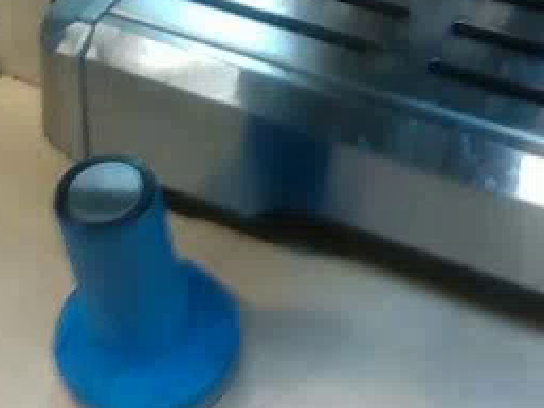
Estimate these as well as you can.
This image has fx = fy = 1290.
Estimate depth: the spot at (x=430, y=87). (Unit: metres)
Approx. 0.326 metres.
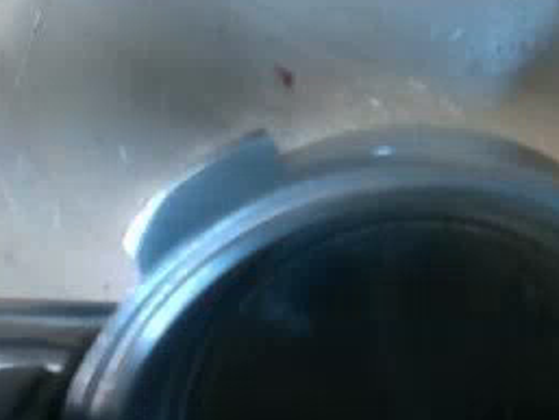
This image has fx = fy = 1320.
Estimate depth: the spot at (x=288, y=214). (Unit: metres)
Approx. 0.105 metres.
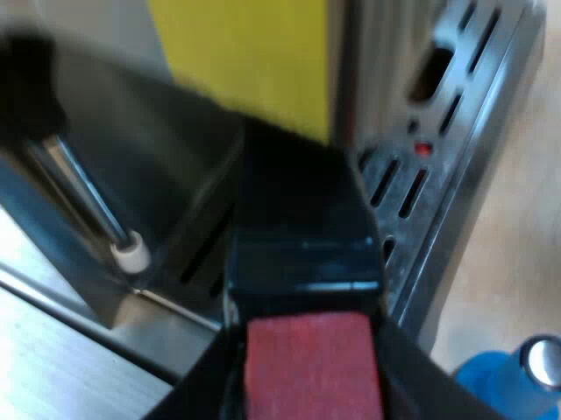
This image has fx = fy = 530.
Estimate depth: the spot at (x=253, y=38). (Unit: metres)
Approx. 0.068 metres.
